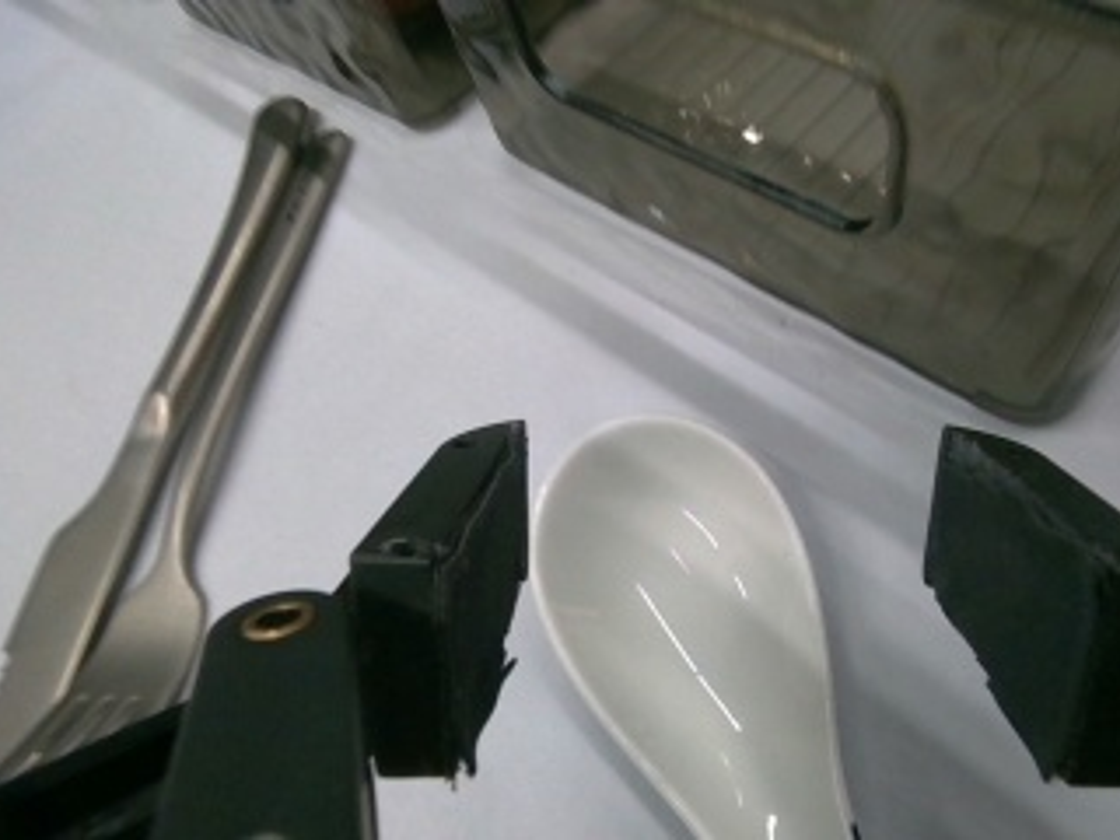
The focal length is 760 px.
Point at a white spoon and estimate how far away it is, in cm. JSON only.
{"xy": [673, 582], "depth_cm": 12.3}
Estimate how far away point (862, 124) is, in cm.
17.7
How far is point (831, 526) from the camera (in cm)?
13.4
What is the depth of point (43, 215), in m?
0.23
